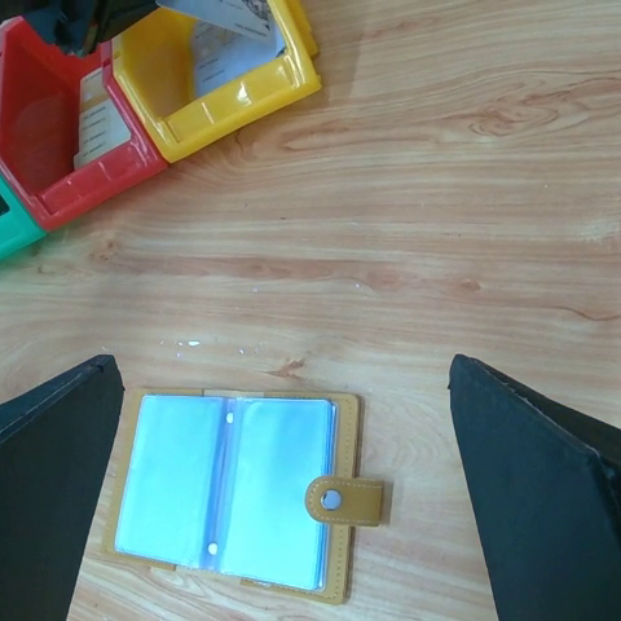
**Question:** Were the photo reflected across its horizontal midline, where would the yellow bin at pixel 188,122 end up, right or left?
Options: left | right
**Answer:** left

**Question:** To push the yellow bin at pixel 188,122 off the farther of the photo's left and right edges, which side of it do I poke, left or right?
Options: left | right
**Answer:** left

